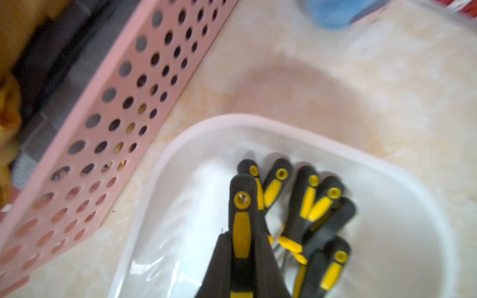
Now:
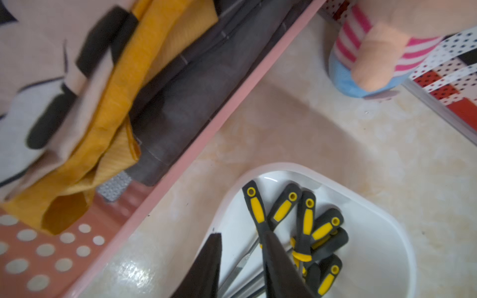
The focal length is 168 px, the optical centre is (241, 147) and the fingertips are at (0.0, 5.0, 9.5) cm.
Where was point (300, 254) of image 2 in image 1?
[291, 242]
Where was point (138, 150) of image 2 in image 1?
[9, 116]
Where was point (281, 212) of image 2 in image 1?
[270, 196]
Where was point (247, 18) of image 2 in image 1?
out of view
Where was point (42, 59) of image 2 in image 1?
out of view
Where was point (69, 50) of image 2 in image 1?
out of view
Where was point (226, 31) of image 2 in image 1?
out of view
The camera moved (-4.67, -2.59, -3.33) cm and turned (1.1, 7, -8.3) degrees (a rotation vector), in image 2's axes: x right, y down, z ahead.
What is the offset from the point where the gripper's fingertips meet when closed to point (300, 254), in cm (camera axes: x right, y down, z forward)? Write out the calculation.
Same point in image 1: (291, 242)
Lens distortion: small
Corrected for the turn = (291, 242) rotated by (-1.1, -7, 8.3) degrees = (256, 249)
Shift in x = 256 - 300 = -44 px
Pixels from centre = 256 - 241 = 15 px
Depth = (focal length * move right - pixels from centre * move ahead) / shift = (168 * (-4.67) - 15 * (-3.33)) / (-44) = (-784.56 - (-49.95)) / (-44) = -734.61 / (-44) = 16.7 cm
Right of the camera: about 5.9 cm
Down from the camera: about 10.0 cm
From the fingertips = (right, down, depth) - fingertips = (5.9, 10.0, 16.7) - (0.0, 5.0, 9.5) = (5.9, 5.0, 7.2) cm
Between the fingers? no
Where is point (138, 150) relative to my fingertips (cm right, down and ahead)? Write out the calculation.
Same point in image 1: (9, 116)
Lens distortion: small
Corrected for the turn = (9, 116) rotated by (-1.1, -7, 8.3) degrees = (-52, 72)
Shift in x = -52 - 138 = -190 px
Pixels from centre = -52 - 241 = -293 px
Depth = (focal length * move right - pixels from centre * move ahead) / shift = (168 * (-4.67) - (-293) * (-3.33)) / (-190) = (-784.56 - 975.69) / (-190) = -1760.25 / (-190) = 9.3 cm
Right of the camera = (x - centre x) * depth / focal length = (138 - 241) * 9.3 / 168 = -5.7 cm
Down from the camera = (y - centre y) * depth / focal length = (150 - 147) * 9.3 / 168 = 0.2 cm
From the fingertips = (right, down, depth) - fingertips = (-5.7, 0.2, 9.3) - (0.0, 5.0, 9.5) = (-5.7, -4.8, -0.2) cm
Between the fingers? no
